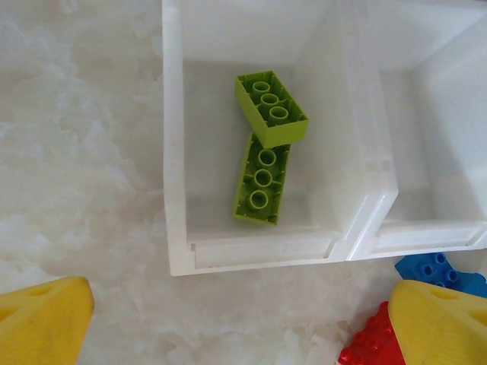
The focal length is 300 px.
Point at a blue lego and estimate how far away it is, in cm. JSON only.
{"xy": [427, 268], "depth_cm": 23.4}
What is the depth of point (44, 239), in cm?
20.4
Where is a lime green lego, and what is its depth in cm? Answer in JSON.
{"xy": [278, 121], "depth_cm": 20.8}
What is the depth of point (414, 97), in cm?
28.4
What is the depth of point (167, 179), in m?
0.15
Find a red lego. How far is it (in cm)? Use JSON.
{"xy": [374, 346], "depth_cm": 20.7}
